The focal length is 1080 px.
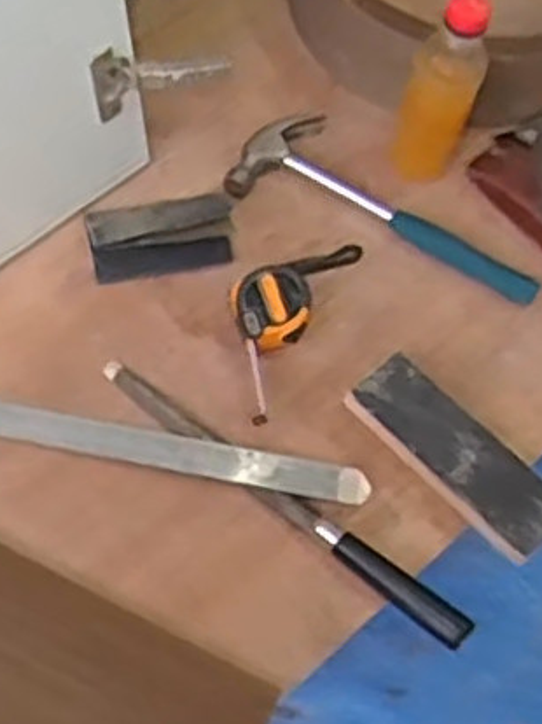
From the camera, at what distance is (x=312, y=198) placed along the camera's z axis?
0.91 m

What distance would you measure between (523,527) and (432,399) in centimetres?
11.1

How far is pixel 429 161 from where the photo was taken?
0.90 metres

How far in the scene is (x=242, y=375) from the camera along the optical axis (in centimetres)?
83.0

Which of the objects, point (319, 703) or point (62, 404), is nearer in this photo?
point (62, 404)

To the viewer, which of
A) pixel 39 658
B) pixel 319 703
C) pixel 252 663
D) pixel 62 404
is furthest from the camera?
pixel 319 703

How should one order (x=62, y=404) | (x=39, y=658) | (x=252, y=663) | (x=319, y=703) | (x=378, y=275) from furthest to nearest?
(x=319, y=703) > (x=378, y=275) > (x=62, y=404) > (x=252, y=663) > (x=39, y=658)

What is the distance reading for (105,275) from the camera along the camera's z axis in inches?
33.66

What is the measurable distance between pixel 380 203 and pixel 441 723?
69.6 centimetres

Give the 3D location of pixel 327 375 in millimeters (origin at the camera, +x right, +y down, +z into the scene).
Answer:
(43, 11, 859)

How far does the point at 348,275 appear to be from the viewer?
89.3 centimetres

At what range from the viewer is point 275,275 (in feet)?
2.75

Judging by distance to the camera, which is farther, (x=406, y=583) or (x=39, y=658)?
(x=406, y=583)

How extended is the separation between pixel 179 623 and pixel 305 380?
21.9cm

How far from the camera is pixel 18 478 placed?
2.525 ft

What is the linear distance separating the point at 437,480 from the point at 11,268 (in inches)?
14.66

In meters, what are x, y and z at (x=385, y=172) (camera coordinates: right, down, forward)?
(0.093, -0.157, 0.938)

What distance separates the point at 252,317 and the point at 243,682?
0.900ft

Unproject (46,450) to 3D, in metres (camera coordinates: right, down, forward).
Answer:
(-0.165, 0.065, 0.780)

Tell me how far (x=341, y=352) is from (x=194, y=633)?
0.26 metres

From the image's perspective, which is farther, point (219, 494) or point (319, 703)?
point (319, 703)

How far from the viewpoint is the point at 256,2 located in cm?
100.2

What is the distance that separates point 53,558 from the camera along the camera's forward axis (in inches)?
29.55
